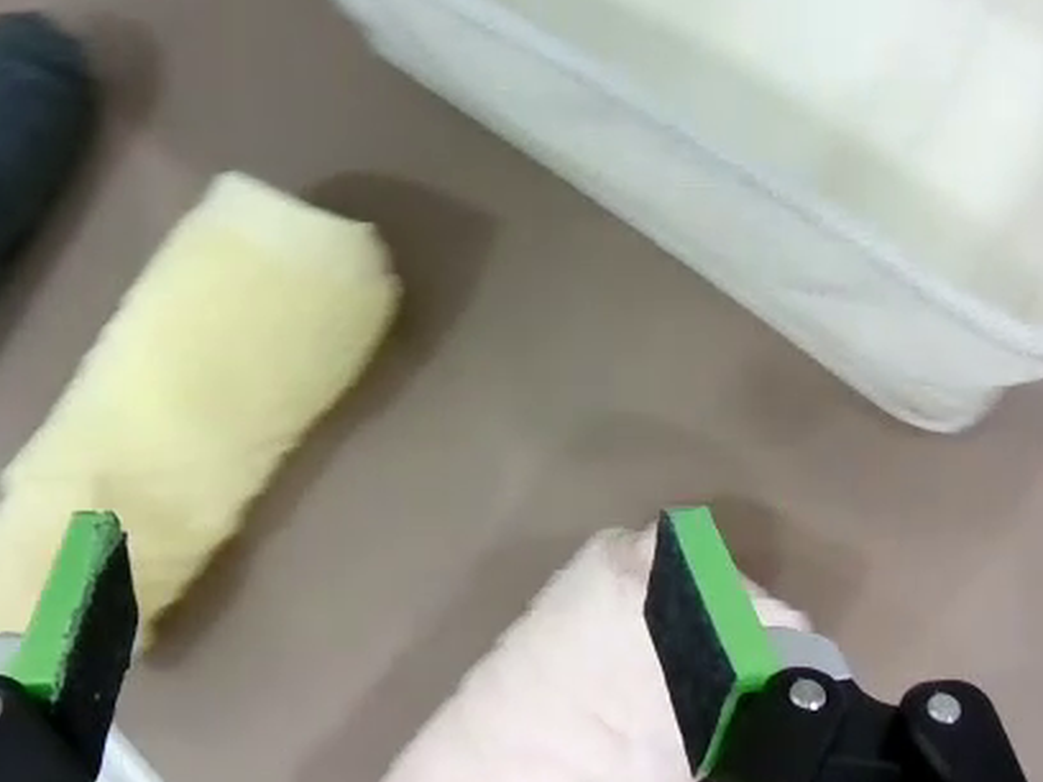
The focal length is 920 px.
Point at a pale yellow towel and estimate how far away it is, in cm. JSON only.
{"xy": [259, 310], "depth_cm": 30.1}
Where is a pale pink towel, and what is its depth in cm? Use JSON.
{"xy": [553, 755], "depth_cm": 24.7}
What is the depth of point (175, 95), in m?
0.412
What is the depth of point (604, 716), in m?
0.243
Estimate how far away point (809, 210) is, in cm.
19.0
